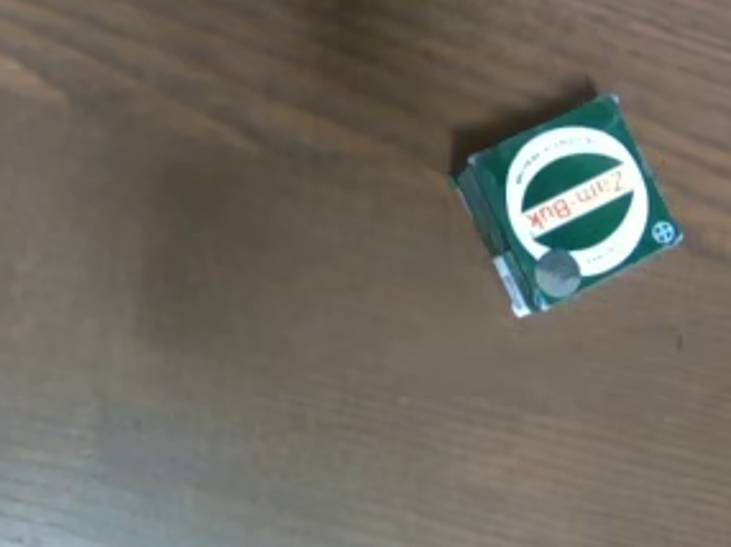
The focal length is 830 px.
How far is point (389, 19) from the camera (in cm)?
32.8
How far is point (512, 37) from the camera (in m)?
0.333
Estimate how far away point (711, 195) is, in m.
0.338
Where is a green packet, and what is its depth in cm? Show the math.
Pixel: (558, 190)
Opposite edges: (486, 243), (645, 166)
Apparent size = sqrt((645 - 486)**2 + (243 - 166)**2) = 177 px
True size ~ 6.5 cm
Distance from the camera = focal length * true size / apparent size = 830 * 6.5 / 177 = 30.5 cm
